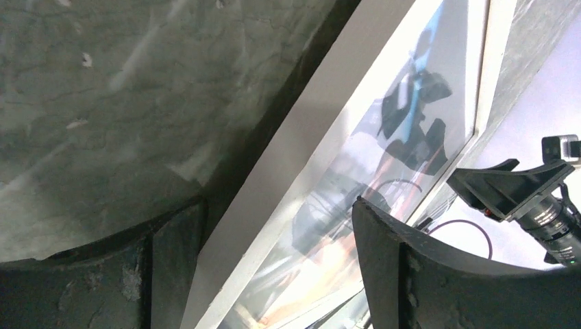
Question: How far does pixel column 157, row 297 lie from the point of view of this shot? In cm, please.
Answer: 9.5 cm

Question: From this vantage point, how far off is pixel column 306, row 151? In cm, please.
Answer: 11.7 cm

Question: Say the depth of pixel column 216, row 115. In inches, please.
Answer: 5.0 in

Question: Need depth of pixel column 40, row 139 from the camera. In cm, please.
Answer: 8.9 cm

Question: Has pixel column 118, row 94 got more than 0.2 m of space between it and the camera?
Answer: No

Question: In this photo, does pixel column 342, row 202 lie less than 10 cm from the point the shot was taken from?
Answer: No

